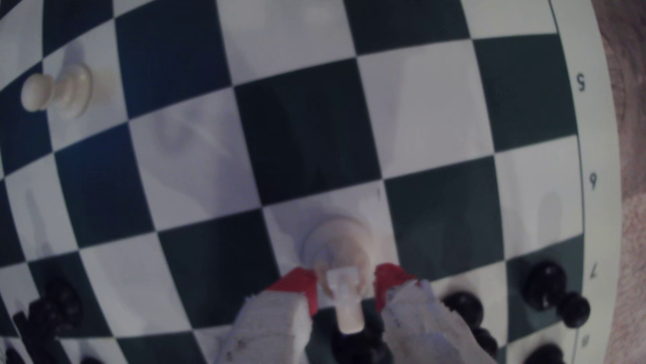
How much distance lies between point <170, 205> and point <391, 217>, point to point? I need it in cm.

6.9cm

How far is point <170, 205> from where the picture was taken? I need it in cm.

12.2cm

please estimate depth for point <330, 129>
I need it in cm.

12.1cm

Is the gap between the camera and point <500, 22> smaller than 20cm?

Yep

